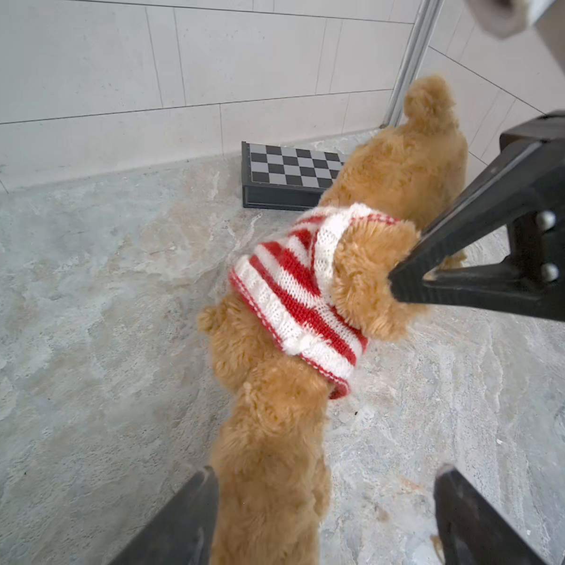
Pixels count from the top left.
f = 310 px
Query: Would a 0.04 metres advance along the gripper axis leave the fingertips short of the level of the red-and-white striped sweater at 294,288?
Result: Yes.
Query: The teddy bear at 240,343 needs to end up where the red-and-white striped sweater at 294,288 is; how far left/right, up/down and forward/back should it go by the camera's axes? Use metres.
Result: 0.03 metres right, 0.03 metres up, 0.01 metres back.
